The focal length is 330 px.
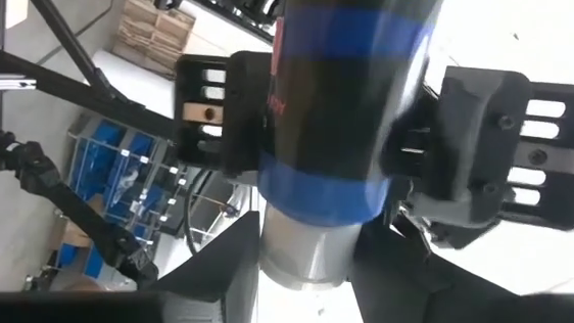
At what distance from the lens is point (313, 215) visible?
0.084 meters

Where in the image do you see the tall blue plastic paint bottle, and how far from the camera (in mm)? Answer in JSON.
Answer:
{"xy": [336, 41], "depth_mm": 72}

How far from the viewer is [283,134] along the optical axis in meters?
0.083

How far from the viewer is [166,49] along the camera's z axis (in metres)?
4.886

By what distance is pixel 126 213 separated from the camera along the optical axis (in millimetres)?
5202

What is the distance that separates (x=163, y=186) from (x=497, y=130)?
211.54 inches

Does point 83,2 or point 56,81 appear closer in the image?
point 56,81

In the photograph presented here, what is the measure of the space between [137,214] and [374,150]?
18.863 ft

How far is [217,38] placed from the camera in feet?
16.080

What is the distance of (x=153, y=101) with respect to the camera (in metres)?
4.311

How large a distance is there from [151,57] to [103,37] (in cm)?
74.1

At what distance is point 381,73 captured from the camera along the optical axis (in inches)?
2.90

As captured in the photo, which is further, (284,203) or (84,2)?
(84,2)

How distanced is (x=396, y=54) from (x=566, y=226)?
11.7cm

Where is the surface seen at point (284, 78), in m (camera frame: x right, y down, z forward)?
(-0.001, -0.020, 0.080)

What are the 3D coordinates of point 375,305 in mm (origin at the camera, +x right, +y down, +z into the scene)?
(22, 35, 81)

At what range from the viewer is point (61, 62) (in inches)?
113.57

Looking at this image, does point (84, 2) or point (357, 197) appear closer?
point (357, 197)
